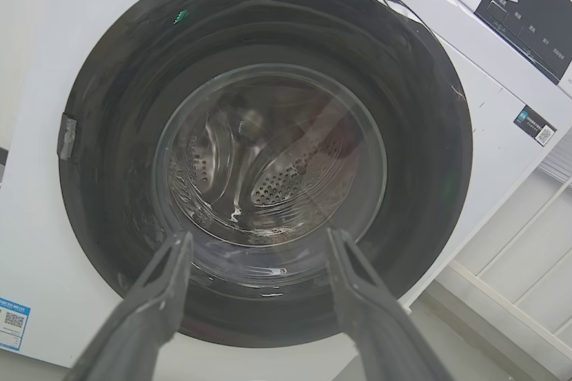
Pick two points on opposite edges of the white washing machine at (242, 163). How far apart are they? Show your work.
Physical size ≈ 61.9 cm
Edges: (19, 115), (488, 217)
Apparent size = √((488 - 19)² + (217 - 115)²) = 480 px
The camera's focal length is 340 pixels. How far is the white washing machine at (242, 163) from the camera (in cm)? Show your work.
Distance from the camera = focal length × physical size / apparent size = 340 × 61.9 / 480 = 43.8 cm
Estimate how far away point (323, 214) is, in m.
0.517
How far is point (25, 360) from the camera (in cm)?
57.6
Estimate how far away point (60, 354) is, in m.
0.560
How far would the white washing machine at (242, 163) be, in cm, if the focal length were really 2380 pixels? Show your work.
Distance from the camera = focal length × physical size / apparent size = 2380 × 61.9 / 480 = 306.9 cm
